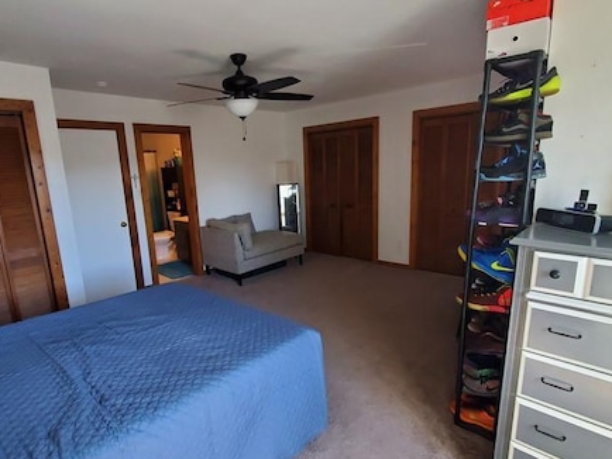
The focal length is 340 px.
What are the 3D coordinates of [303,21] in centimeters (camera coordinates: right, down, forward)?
(-3, -133, 216)

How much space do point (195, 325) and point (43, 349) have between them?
28.0 inches

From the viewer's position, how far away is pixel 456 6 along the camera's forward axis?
2.09m

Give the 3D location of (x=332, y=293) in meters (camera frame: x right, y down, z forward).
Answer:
(0.27, 0.74, 3.99)

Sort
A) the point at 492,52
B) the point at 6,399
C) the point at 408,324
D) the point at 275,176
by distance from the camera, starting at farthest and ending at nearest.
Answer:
the point at 275,176, the point at 408,324, the point at 492,52, the point at 6,399

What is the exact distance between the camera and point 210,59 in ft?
9.02

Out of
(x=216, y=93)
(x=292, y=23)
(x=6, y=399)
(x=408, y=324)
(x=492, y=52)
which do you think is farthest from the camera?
(x=216, y=93)

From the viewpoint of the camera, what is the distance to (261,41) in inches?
95.8

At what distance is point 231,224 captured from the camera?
171 inches

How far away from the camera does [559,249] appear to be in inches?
48.9

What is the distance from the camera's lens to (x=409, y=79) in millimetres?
3902

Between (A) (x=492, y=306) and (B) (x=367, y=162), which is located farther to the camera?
(B) (x=367, y=162)

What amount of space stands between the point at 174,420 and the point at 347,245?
442cm

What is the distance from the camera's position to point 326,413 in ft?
6.33

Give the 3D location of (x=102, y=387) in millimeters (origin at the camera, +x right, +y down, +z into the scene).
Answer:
(-815, 629, 1307)

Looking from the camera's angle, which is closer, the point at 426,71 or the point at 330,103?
the point at 426,71

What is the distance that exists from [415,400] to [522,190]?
140 centimetres

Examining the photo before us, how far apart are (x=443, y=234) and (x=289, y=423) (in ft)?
11.4

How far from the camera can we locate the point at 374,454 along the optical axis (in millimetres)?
1783

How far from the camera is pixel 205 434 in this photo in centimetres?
129

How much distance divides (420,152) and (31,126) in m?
4.13

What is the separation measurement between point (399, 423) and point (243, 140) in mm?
4261

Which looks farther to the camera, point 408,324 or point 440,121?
point 440,121
